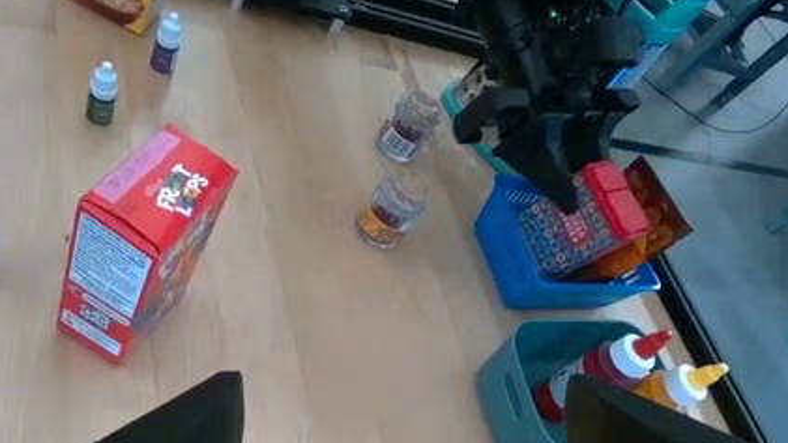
Query: Must the jaws be moved left so they line up with the red carton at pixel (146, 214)?
(1) No (2) Yes
Result: 2
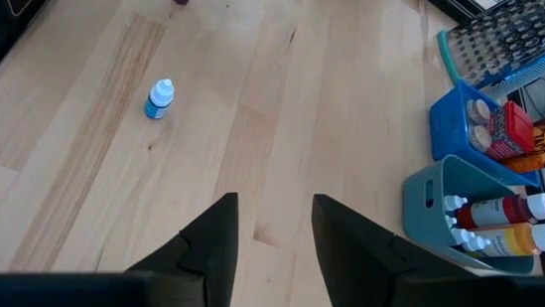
Query: Must the jaws be moved left so they line up with the white cap at pixel (163, 90)?
(1) Yes (2) No
Result: 1
